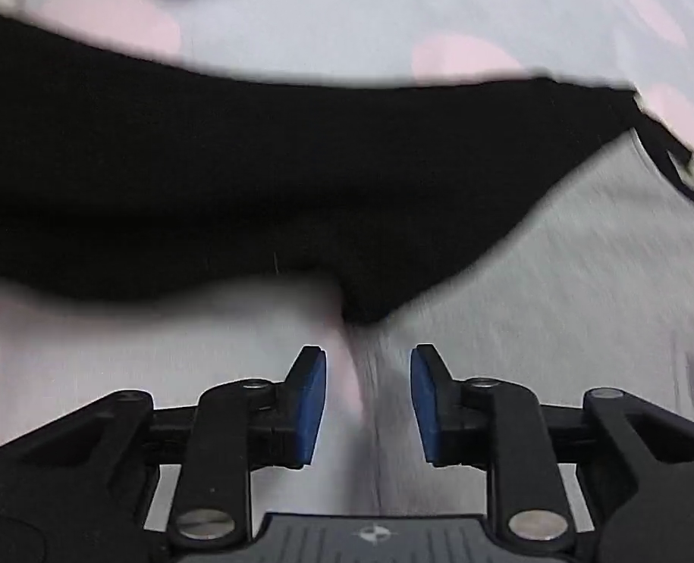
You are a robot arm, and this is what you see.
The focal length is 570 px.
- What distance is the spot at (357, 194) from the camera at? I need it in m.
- 0.203 meters
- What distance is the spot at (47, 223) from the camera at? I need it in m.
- 0.144 meters
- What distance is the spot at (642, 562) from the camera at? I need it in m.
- 0.052 meters
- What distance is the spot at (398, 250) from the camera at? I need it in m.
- 0.204 meters
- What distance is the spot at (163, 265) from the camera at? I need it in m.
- 0.168 meters
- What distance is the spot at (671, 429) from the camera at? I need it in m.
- 0.081 meters
